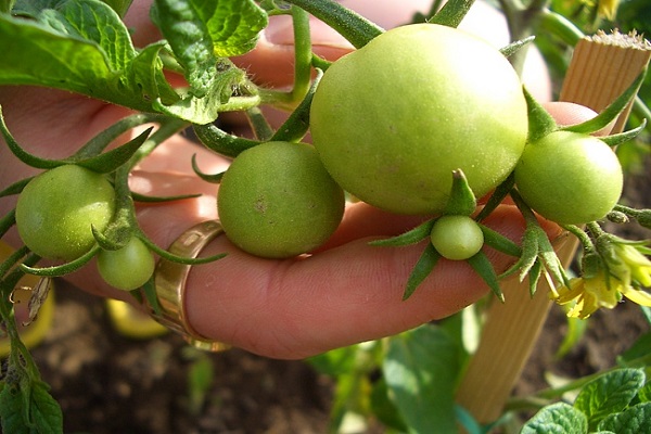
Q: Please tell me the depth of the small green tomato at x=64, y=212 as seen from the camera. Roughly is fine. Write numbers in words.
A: Eighteen centimetres.
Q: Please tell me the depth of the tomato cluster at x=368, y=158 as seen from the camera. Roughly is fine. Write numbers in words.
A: Sixteen centimetres.
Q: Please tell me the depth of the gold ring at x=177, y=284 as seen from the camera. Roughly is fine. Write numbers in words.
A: Twenty-one centimetres.
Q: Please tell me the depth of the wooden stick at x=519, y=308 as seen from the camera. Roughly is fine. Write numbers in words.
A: Twenty-four centimetres.
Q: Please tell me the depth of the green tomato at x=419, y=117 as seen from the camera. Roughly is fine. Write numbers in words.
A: Sixteen centimetres.
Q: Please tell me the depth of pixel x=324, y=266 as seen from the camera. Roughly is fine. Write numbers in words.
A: Twenty centimetres.
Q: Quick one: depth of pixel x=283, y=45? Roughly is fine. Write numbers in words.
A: Twenty-five centimetres.
